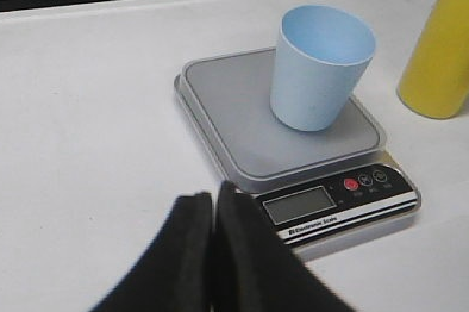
Operator: Exceeds 20 centimetres in width: the cup? Reply YES or NO.
Robot: NO
Operator: How far is the scale from me, looking through this camera in cm? Leave out the unit.
Robot: 45.9
Operator: Estimate the actual length of the cup. In cm, please. Leave out the unit.
Robot: 10.0
